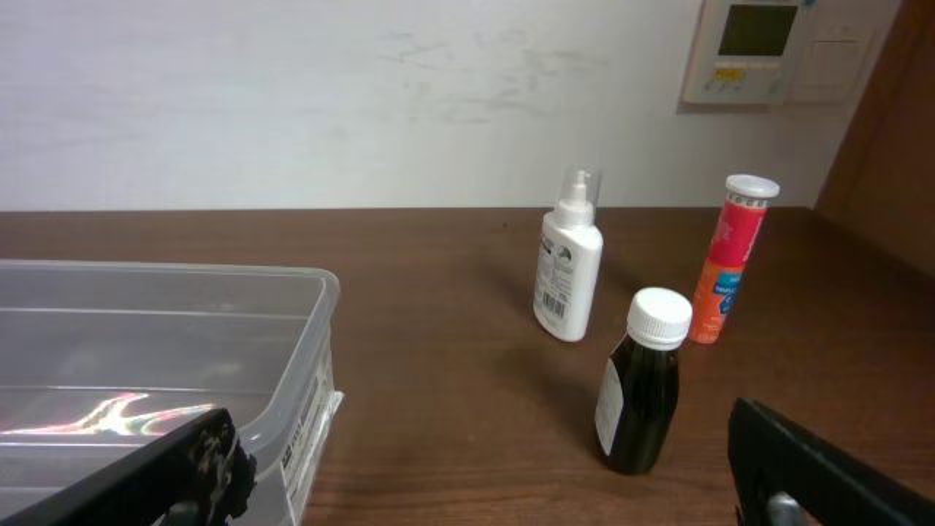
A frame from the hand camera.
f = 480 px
For the fingertips to be even with the container near x=143, y=344, the arm must advance 18 cm.
The left/right displacement of the dark bottle relative to the tool tip is 9 cm to the right.
To be in line with the container near x=143, y=344, the fingertips should slide 21 cm to the left.
To be in line with the white cap near x=661, y=307, the fingertips should slide 10 cm to the right.
